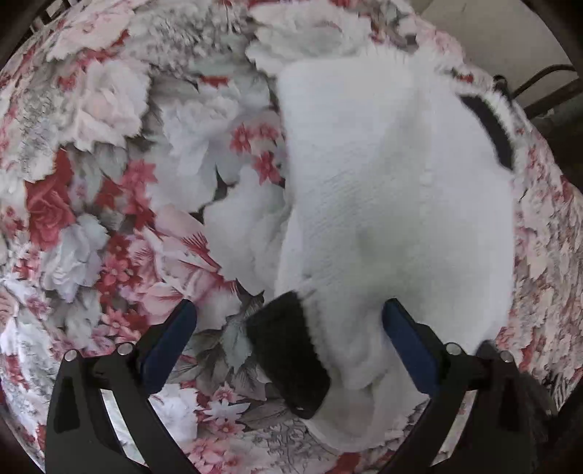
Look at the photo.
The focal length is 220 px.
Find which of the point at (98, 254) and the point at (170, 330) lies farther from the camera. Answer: The point at (98, 254).
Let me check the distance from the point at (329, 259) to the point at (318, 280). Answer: 12 millimeters.
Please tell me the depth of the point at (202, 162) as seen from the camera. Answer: 111 millimeters.
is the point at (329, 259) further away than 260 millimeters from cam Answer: No.
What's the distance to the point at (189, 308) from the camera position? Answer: 99 millimeters.
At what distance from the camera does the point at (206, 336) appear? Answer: 119 millimeters.
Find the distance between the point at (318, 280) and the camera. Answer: 108 millimeters.
